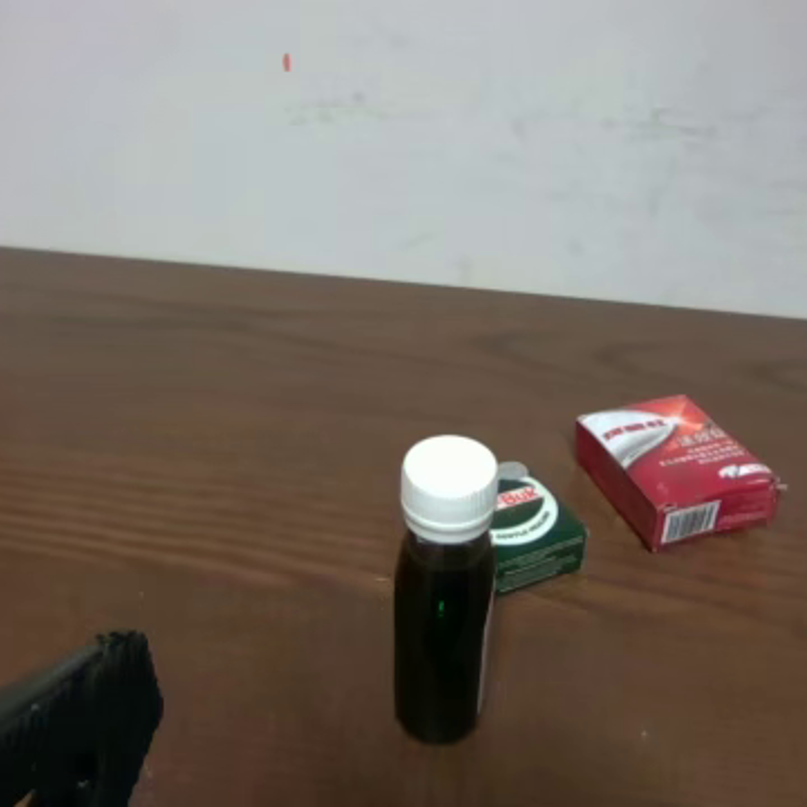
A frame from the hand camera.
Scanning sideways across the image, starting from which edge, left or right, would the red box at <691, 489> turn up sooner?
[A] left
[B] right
[B] right
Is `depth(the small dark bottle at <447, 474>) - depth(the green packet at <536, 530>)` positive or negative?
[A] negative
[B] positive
[A] negative
